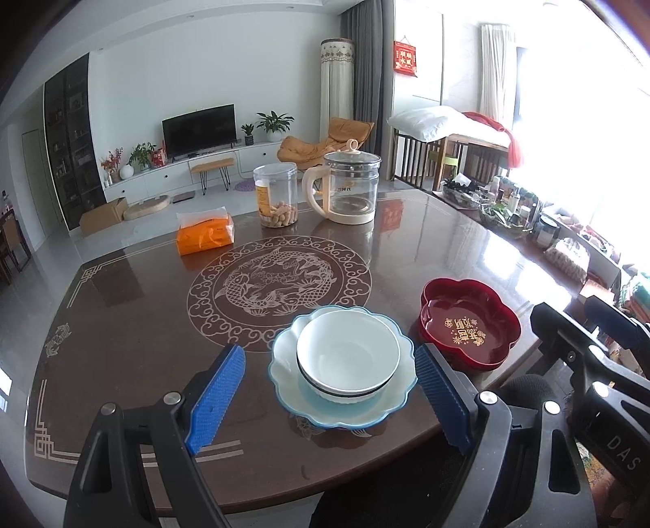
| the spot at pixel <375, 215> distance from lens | 71.5 cm |
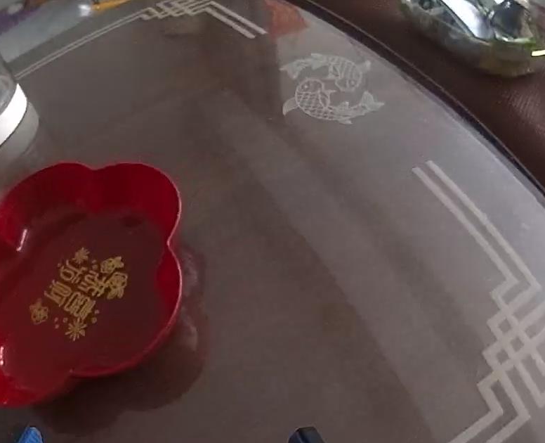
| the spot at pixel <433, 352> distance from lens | 23.3 cm |
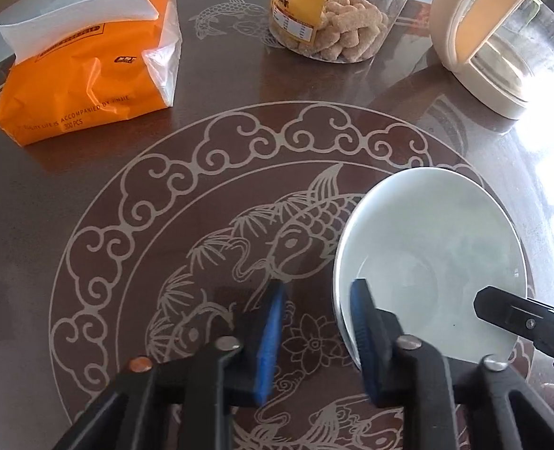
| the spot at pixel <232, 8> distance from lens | 22.4 cm |
